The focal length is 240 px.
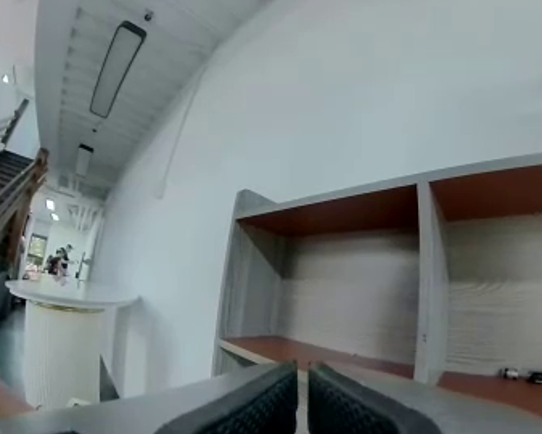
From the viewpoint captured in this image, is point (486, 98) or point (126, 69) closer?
point (486, 98)

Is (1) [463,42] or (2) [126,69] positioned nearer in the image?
(1) [463,42]

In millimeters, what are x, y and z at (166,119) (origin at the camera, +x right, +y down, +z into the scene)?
(-952, -884, 2101)

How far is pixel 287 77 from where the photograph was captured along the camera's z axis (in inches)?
30.13

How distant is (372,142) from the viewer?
437 mm

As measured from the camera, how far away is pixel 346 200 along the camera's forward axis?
28.2 centimetres

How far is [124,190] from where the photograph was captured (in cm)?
266.5

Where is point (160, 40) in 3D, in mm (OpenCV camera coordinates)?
(-939, -1458, 1745)

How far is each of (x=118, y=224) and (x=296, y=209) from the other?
2615mm

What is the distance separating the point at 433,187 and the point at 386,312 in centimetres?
19.8

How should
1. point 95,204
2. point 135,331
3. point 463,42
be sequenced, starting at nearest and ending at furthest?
point 463,42 < point 135,331 < point 95,204

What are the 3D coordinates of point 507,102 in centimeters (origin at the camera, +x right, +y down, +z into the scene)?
(36.7, -19.6, 26.7)

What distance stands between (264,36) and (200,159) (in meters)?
0.715

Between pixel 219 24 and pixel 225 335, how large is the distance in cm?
208.1

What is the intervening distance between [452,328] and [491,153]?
0.261 m

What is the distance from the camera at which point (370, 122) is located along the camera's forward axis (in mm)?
456

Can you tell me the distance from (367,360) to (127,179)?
317.0cm

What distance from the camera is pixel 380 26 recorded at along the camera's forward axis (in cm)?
53.2

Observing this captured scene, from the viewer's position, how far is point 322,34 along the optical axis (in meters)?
0.714

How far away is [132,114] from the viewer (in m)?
2.622

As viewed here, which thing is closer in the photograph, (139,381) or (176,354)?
(176,354)

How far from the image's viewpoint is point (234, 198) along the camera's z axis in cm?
73.7

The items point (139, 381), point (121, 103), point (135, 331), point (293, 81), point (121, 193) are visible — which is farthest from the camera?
point (121, 193)
